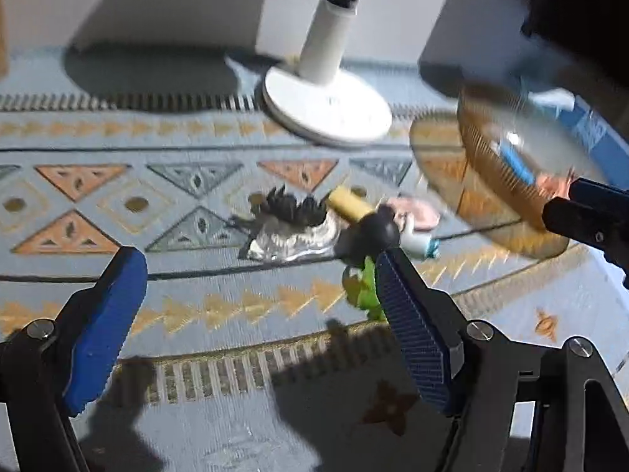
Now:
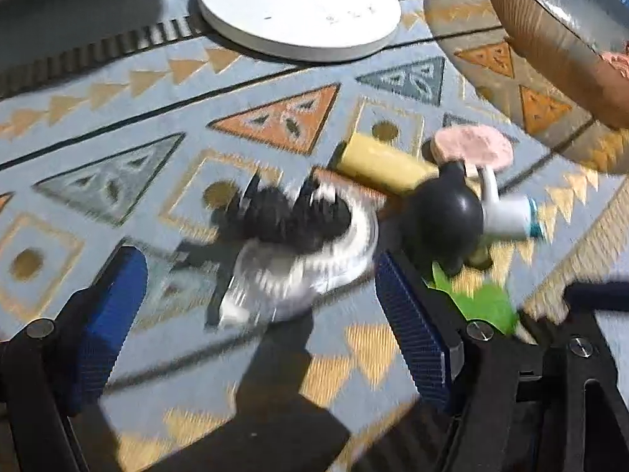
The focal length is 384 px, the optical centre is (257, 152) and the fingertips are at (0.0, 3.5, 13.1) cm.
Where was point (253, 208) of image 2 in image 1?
[280, 199]
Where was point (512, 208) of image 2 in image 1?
[419, 238]
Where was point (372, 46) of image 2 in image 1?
[365, 142]
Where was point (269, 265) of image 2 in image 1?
[279, 232]
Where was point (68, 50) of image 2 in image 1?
[173, 94]
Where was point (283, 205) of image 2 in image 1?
[294, 202]
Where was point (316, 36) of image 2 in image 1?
[330, 128]
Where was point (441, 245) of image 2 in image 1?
[372, 245]
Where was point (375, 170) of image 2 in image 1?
[345, 206]
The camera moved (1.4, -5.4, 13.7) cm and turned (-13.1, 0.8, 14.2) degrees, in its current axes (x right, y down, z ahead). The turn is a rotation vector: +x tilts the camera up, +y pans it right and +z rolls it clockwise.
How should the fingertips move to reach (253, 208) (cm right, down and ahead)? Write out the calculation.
Same point in image 1: (280, 199)
Lens distortion: small
Corrected for the turn = (280, 199) rotated by (13.1, -0.8, -14.2) degrees = (275, 105)
Disparity in y = 105 − 208 = -103 px
Pixels from centre = 105 − 152 = -47 px
Depth = (focal length × move down − pixels from centre × move ahead) / disparity = (384 × (-5.4) − (-47) × 13.7) / (-103) = (-2073.6 − (-643.9)) / (-103) = -1429.7 / (-103) = 13.9 cm
Right of the camera = (x − centre x) × depth / focal length = (253 − 257) × 13.9 / 384 = -0.1 cm
Down from the camera = (y − centre y) × depth / focal length = (208 − 152) × 13.9 / 384 = 2.0 cm
From the fingertips = (right, down, depth) − fingertips = (-0.1, 2.0, 13.9) − (0.0, 3.5, 13.1) = (-0.1, -1.5, 0.8) cm
If I closed now, would that point be between the fingertips? maybe
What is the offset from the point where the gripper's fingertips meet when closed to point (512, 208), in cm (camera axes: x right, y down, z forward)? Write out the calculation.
Same point in image 1: (419, 238)
Lens distortion: large, but it has little effect on this depth
Corrected for the turn = (419, 238) rotated by (13.1, -0.8, -14.2) degrees = (416, 109)
Disparity in y = 109 − 208 = -99 px
Pixels from centre = 109 − 152 = -43 px
Depth = (focal length × move down − pixels from centre × move ahead) / disparity = (384 × (-5.4) − (-43) × 13.7) / (-99) = (-2073.6 − (-589.1)) / (-99) = -1484.5 / (-99) = 15.0 cm
Right of the camera ≈ 12.0 cm
Down from the camera ≈ 2.6 cm
From the fingertips = (right, down, depth) − fingertips = (12.0, 2.6, 15.0) − (0.0, 3.5, 13.1) = (12.0, -0.9, 1.9) cm
If I closed now, would that point be between the fingertips? no
